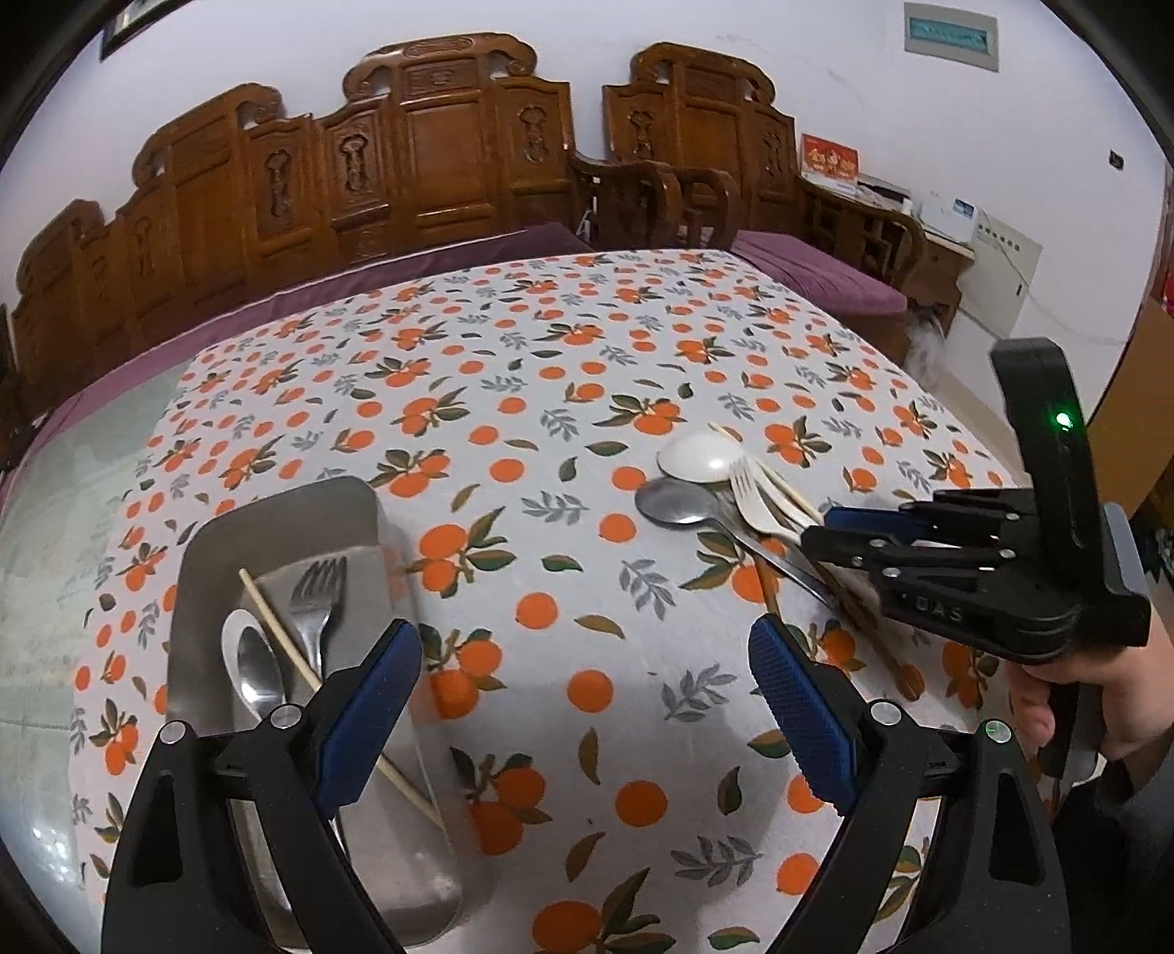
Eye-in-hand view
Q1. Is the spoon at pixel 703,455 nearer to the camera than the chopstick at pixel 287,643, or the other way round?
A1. The chopstick.

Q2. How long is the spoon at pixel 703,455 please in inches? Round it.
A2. 2 in.

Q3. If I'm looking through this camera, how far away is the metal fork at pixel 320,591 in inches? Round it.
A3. 8 in.

